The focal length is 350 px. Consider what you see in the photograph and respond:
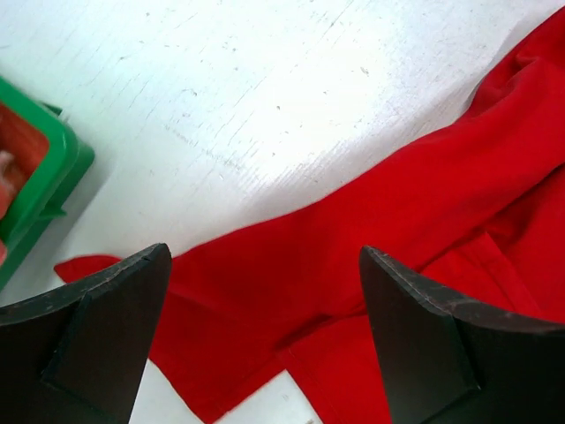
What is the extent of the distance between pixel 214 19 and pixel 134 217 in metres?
0.16

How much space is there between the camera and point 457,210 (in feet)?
0.72

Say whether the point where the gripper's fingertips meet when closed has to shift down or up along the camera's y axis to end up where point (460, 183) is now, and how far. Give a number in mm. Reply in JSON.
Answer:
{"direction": "up", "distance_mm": 36}

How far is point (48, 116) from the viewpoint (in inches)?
7.88

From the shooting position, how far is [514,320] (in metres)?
0.07

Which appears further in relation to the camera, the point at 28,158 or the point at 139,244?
the point at 139,244

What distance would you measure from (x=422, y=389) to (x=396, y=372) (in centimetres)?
1.9

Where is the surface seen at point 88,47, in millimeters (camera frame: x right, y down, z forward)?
(-140, -125, 256)

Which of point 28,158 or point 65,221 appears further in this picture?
point 65,221

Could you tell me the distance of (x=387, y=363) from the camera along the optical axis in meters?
0.11

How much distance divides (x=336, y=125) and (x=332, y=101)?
1.8cm

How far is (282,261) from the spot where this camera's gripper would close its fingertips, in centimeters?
9.4

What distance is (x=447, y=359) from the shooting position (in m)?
0.07

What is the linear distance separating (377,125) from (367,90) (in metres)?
0.03

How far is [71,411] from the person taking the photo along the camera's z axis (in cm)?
8.3

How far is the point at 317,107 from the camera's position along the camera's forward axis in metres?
0.26

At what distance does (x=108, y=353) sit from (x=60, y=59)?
0.25 metres

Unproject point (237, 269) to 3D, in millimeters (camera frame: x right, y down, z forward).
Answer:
(-27, 38, 245)

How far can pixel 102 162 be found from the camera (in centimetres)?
26.1

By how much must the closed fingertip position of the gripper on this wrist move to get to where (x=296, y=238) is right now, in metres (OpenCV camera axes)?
(0.019, -0.001, 0.091)

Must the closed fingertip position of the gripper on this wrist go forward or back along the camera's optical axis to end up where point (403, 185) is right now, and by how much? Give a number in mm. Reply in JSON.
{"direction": "forward", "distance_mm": 65}

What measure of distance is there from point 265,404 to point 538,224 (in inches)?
9.39

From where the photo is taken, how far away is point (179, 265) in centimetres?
25.0

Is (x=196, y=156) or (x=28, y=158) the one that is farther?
(x=196, y=156)

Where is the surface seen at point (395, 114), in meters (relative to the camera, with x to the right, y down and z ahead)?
(0.088, -0.075, 0.256)
